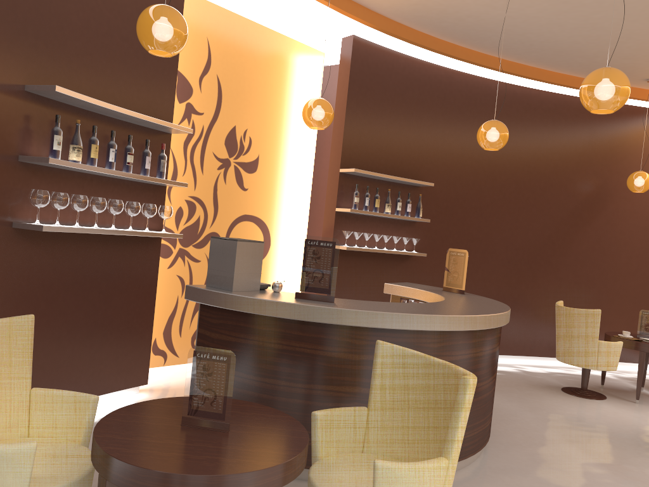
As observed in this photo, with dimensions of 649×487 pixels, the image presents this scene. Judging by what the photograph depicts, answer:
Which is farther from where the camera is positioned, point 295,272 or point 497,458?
point 295,272

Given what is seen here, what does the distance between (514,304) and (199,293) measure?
17.7 feet

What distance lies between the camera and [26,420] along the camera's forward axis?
103 inches

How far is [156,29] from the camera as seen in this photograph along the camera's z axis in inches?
126

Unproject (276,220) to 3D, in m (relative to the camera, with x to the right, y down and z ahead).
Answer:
(-0.58, -0.27, 6.76)

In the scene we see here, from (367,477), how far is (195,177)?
407 cm

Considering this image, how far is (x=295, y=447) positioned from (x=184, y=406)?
511 millimetres

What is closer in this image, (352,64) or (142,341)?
(142,341)

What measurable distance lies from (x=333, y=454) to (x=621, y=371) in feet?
22.2

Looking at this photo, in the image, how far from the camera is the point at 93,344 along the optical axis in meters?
4.28

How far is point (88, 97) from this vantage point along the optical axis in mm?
3706

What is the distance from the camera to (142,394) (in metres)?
4.84

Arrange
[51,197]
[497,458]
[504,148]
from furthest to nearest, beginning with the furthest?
[504,148] > [497,458] > [51,197]

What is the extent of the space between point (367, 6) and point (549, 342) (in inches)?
204

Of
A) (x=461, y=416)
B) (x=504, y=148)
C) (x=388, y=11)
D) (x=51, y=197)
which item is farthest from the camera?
(x=504, y=148)

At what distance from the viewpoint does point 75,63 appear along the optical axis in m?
3.88

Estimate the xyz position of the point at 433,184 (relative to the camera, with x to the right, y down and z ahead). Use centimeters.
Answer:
(134, -73, 690)

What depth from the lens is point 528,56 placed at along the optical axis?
7051 mm

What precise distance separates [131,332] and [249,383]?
155 cm

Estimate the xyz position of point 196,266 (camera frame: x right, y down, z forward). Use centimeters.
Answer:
(-137, 24, 598)

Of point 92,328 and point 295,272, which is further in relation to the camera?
point 295,272

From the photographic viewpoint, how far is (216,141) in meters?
6.03

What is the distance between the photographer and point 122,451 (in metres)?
2.04
